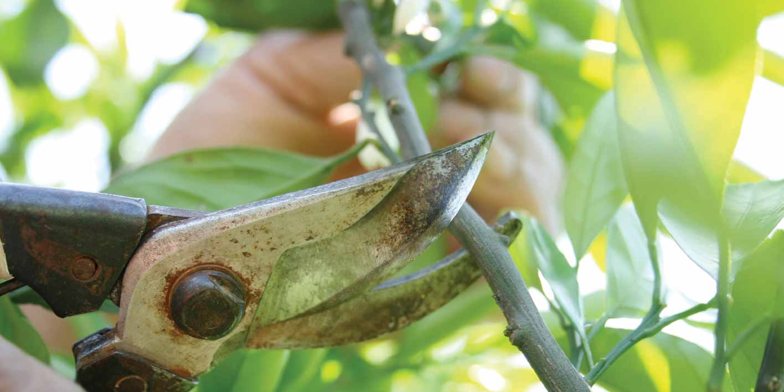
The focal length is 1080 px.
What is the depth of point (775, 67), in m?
0.280
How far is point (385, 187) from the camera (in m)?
0.216
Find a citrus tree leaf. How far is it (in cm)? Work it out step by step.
Pixel: (226, 176)
Endpoints: (103, 190), (365, 143)
Size in the image = √((365 − 103)² + (190 − 143)²) = 266 px
Real size ≈ 7.4 cm
Distance = focal length × real size / size in the image = 1080 × 7.4 / 266 = 30.0 cm
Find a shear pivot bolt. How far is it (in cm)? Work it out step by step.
Pixel: (207, 303)
Endpoints: (171, 310), (244, 297)
Size in the image = √((244 − 171)² + (310 − 297)²) = 74 px
Real size ≈ 1.5 cm
Distance = focal length × real size / size in the image = 1080 × 1.5 / 74 = 21.9 cm
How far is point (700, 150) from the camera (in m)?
0.211
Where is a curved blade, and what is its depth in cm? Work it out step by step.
Pixel: (292, 250)
Endpoints: (119, 325), (483, 159)
Size in the image = √((483 − 119)² + (325 − 159)²) = 400 px
Real size ≈ 8.3 cm
Distance = focal length × real size / size in the image = 1080 × 8.3 / 400 = 22.4 cm
